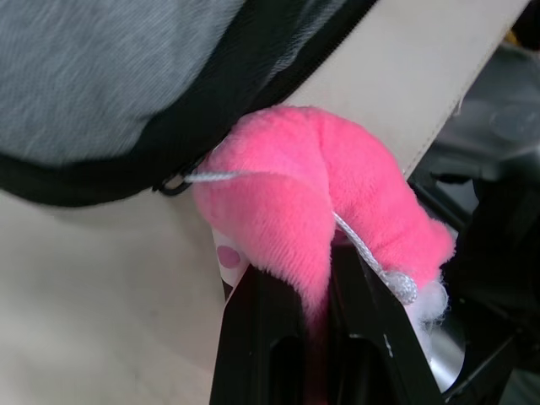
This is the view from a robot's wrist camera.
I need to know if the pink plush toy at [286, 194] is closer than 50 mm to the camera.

nope

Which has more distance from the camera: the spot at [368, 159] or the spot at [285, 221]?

Between the spot at [285, 221] and the spot at [368, 159], the more distant from the lens is the spot at [368, 159].

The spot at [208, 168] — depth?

Judging by eye, the spot at [208, 168] is 81 mm from the camera.

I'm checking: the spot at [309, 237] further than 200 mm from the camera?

nope

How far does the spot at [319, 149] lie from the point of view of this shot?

The picture puts the spot at [319, 149] at a depth of 85 mm.

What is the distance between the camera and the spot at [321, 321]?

In camera coordinates, the spot at [321, 321] has a depth of 65 mm.

